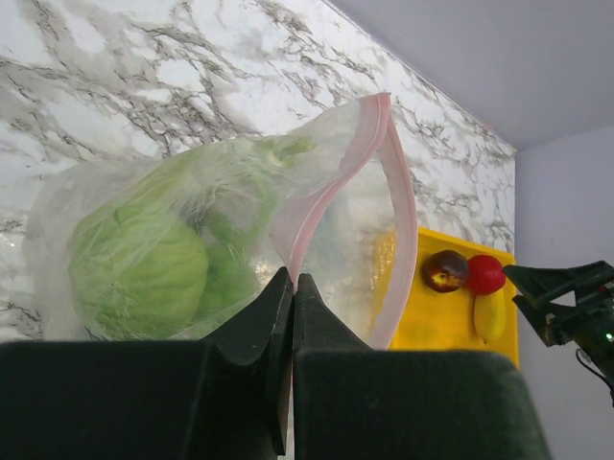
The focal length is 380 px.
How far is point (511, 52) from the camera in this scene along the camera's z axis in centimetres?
68.3

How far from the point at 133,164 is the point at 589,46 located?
30.00 inches

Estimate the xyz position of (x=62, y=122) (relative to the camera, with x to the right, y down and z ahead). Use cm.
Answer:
(-24.9, -11.4, 37.5)

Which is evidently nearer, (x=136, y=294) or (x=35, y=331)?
(x=136, y=294)

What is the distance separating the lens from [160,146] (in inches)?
16.99

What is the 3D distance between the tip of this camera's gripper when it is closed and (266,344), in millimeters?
73

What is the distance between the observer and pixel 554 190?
2.974ft

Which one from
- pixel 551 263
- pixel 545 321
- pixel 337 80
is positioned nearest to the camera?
pixel 545 321

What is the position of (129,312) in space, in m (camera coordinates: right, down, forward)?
(-0.101, 0.044, 0.208)

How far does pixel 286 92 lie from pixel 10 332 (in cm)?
43.6

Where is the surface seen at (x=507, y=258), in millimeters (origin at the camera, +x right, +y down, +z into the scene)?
(408, 49, 767)

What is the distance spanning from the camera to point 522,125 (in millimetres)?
891

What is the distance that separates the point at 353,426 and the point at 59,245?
40.1 centimetres

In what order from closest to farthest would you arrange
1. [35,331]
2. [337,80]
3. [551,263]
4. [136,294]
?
1. [136,294]
2. [35,331]
3. [337,80]
4. [551,263]

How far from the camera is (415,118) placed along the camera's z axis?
0.734 m

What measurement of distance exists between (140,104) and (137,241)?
273 mm

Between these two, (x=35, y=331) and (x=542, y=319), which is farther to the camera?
(x=542, y=319)

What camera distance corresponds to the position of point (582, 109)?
0.807 meters

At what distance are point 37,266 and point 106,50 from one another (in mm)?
242

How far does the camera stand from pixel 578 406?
762 millimetres

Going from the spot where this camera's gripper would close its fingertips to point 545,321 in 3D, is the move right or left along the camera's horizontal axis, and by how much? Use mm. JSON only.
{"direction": "right", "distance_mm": 333}

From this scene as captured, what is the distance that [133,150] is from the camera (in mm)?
413

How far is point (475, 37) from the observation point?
26.14 inches

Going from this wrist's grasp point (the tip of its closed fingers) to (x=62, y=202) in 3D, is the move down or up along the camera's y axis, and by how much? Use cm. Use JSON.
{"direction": "up", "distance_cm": 5.0}

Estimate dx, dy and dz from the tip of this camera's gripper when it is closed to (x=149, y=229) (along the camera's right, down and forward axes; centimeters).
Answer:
(-8.8, -2.2, 7.0)

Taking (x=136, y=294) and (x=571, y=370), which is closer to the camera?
(x=136, y=294)

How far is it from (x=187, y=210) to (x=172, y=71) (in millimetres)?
302
